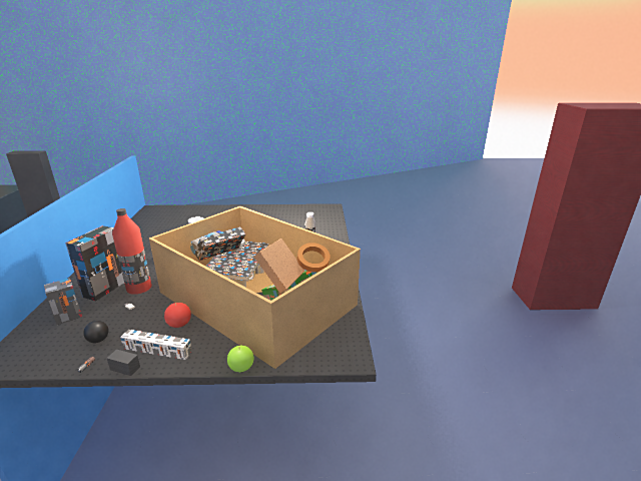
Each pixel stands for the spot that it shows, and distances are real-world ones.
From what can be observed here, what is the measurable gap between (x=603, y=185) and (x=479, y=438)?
147.6 centimetres

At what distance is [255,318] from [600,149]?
1.99 m

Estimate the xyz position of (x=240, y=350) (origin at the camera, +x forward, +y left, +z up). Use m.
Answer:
(1.075, 0.217, -0.299)

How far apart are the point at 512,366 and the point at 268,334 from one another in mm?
1526

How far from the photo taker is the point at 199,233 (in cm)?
150.1

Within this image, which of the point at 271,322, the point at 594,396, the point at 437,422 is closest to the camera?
the point at 271,322

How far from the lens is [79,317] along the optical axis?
1.31 m

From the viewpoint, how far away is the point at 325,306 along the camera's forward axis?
3.985 ft

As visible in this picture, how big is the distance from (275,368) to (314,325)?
17.6 cm

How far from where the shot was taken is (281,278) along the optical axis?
115.3cm

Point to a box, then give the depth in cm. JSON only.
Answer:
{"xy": [279, 265], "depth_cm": 119.1}

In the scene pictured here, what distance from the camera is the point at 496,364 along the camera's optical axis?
203.5cm

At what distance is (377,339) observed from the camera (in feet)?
7.25

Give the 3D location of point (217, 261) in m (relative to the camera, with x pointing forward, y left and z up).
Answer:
(1.416, 0.368, -0.074)

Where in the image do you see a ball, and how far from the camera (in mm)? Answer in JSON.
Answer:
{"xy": [95, 332], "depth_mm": 1166}

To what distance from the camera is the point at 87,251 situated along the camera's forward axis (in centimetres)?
133.3

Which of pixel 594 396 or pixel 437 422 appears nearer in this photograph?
pixel 437 422

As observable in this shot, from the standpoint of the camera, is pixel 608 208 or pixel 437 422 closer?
pixel 437 422

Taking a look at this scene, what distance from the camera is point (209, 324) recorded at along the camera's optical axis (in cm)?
127.3
